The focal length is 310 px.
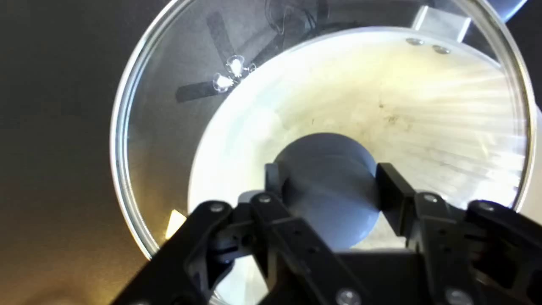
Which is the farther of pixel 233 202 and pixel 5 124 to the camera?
pixel 5 124

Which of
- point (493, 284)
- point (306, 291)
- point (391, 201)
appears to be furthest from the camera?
point (391, 201)

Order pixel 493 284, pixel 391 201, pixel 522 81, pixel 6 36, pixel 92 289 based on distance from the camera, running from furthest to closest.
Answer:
pixel 92 289, pixel 6 36, pixel 522 81, pixel 391 201, pixel 493 284

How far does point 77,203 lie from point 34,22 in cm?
18.7

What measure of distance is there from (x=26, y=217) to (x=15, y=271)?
7.3cm

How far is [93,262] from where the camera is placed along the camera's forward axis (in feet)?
1.138

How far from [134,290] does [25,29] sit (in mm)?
349

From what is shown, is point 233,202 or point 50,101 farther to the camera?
point 50,101

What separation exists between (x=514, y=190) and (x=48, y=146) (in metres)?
0.413

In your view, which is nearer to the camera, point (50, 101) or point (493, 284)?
point (493, 284)

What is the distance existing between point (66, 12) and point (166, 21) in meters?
0.189

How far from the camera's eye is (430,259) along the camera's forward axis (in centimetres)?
8.3

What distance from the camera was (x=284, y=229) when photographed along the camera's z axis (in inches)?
3.82

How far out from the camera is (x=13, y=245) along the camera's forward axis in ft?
1.178

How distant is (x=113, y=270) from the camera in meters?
0.345

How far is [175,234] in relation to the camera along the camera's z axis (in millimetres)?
101

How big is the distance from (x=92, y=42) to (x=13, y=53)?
0.291ft

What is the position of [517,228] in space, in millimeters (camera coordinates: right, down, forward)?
(82, 25, 105)

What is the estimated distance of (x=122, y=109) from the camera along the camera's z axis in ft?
0.644

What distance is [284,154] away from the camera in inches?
6.77

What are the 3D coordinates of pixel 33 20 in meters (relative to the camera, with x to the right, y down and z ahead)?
(-0.235, -0.131, 0.305)

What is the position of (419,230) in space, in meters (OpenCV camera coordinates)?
(0.048, 0.025, 0.103)

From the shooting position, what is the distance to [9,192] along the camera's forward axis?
1.137ft
